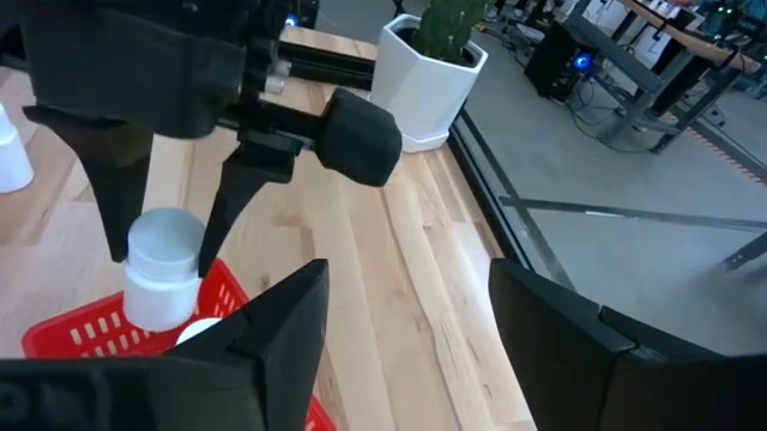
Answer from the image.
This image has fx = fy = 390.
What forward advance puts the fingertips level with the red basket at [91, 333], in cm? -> 10.2 centimeters along the approach axis.
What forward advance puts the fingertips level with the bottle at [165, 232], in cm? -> 8.3 centimeters along the approach axis.
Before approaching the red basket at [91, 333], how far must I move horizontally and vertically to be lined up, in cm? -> Go 19.0 centimeters to the left and 9.8 centimeters down.
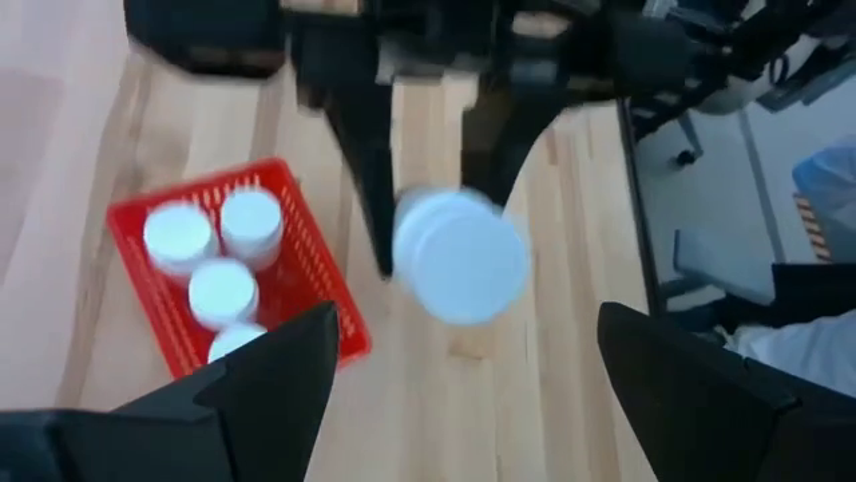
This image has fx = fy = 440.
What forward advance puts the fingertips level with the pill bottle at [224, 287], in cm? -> 13.2 centimeters along the approach axis.
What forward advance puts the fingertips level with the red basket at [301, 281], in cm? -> 21.0 centimeters along the approach axis.
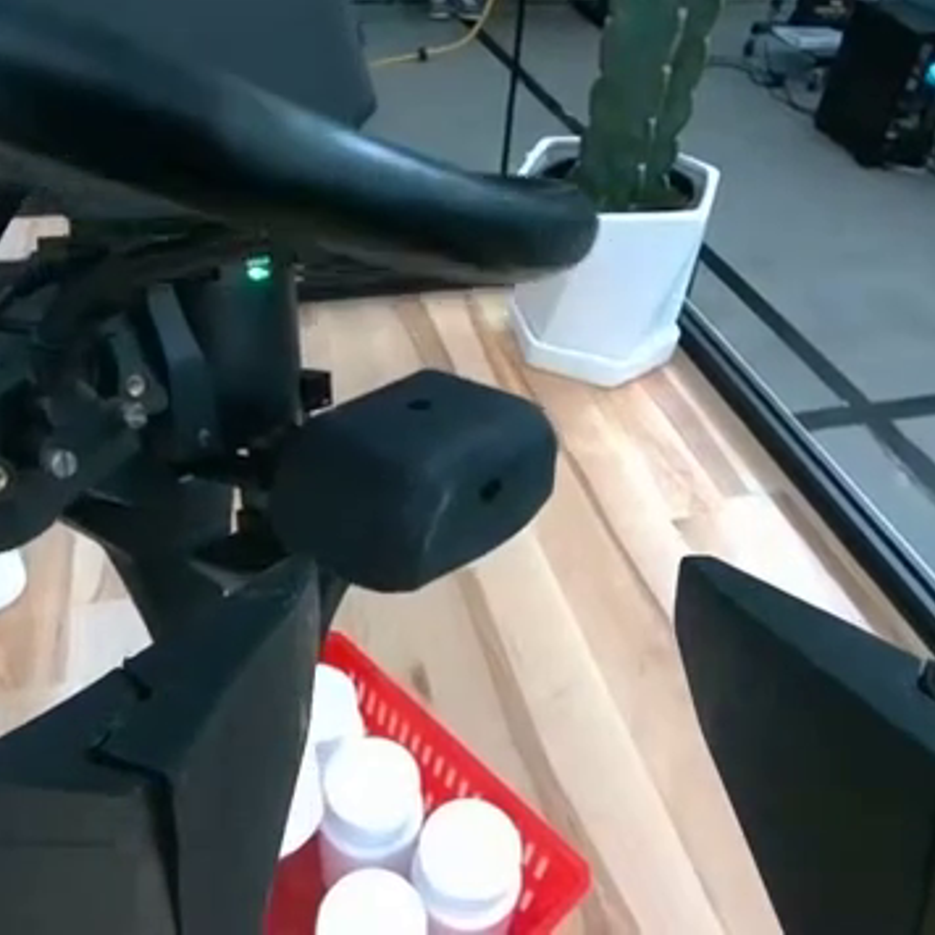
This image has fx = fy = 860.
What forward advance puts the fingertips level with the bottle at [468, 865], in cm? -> 13.0 centimeters along the approach axis.
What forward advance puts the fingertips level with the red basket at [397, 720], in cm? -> 20.0 centimeters along the approach axis.
